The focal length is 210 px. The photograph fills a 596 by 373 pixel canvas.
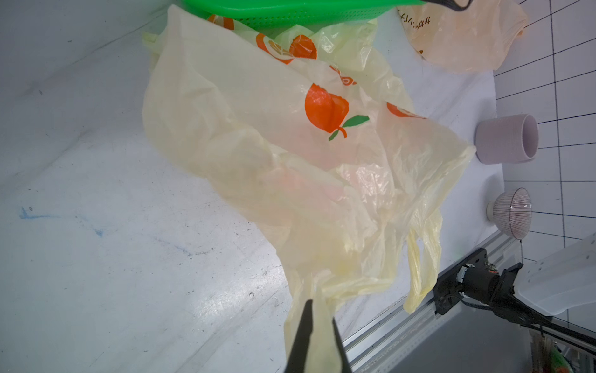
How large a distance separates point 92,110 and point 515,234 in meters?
0.754

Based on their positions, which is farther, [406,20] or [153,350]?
[406,20]

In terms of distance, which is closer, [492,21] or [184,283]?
[184,283]

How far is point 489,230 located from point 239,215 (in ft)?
2.050

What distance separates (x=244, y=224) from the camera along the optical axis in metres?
0.282

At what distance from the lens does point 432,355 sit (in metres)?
0.437

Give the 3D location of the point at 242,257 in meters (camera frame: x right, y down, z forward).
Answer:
(-0.070, 0.087, 0.283)

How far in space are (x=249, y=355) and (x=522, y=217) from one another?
0.639m

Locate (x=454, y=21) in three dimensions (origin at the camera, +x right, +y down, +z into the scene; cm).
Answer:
(27.2, -26.9, 35.7)

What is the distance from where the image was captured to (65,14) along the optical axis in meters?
0.212

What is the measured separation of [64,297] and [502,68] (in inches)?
36.32

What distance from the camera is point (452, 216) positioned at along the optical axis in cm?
45.7

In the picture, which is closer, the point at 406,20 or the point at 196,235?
the point at 196,235

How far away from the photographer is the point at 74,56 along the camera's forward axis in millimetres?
216

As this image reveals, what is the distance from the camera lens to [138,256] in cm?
23.9

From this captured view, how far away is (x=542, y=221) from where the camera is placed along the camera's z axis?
0.531 metres

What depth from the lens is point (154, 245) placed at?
24.5 cm

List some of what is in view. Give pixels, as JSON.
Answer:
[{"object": "plastic bag", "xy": [259, 144]}]
